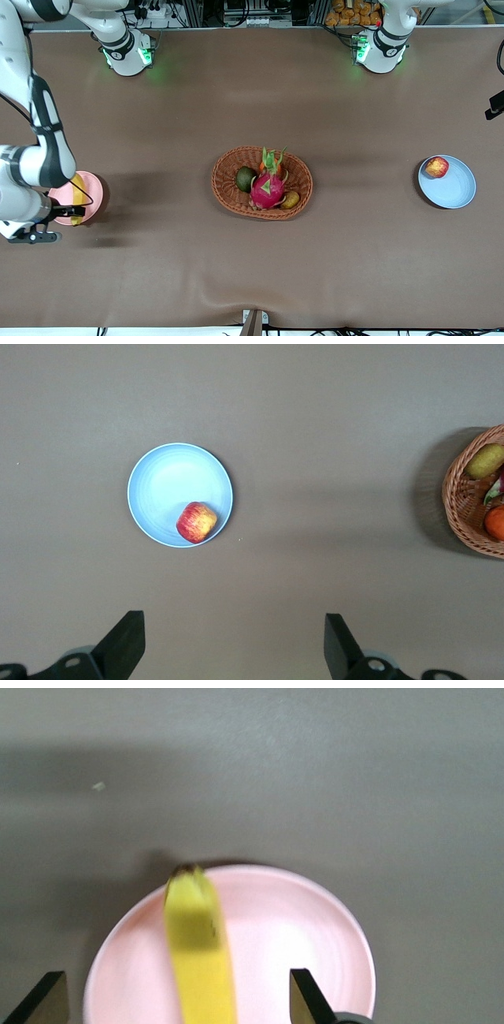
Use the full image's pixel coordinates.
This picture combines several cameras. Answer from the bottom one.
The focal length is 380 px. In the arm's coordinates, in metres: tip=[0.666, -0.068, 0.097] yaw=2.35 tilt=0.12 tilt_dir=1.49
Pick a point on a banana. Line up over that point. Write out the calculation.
Banana: at (199, 963)
Spot straight below the gripper: (176, 911)
Gap right in the picture ≈ 0.015 m
Gap up in the picture ≈ -0.036 m
Picture right, in the arm's axes = (cos(yaw), sin(yaw)) = (cos(2.35), sin(2.35)) = (-0.703, 0.711)
Picture up, in the arm's axes = (-sin(yaw), cos(yaw)) = (-0.711, -0.703)
Move = gap right × picture right + gap up × picture up = 0.015 × (-0.703, 0.711) + (-0.036) × (-0.711, -0.703) = (0.015, 0.036) m
Goal = tip + move = (0.666, -0.068) + (0.015, 0.036) = (0.681, -0.032) m
Distance to move = √(0.015² + 0.036²) = 0.039 m
Lined up to begin with (within 0.02 m)? 0.039 ≥ 0.02, so no
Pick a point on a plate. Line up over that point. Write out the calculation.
Plate: at (299, 936)
Spot straight below the gripper: (176, 911)
Gap right in the picture ≈ 0.085 m
Gap up in the picture ≈ -0.028 m
Picture right, in the arm's axes = (cos(yaw), sin(yaw)) = (cos(2.35), sin(2.35)) = (-0.703, 0.711)
Picture up, in the arm's axes = (-sin(yaw), cos(yaw)) = (-0.711, -0.703)
Move = gap right × picture right + gap up × picture up = 0.085 × (-0.703, 0.711) + (-0.028) × (-0.711, -0.703) = (-0.040, 0.080) m
Goal = tip + move = (0.666, -0.068) + (-0.040, 0.080) = (0.626, 0.012) m
Distance to move = √((-0.040)² + 0.080²) = 0.089 m
Lined up to begin with (within 0.02 m)? 0.089 ≥ 0.02, so no
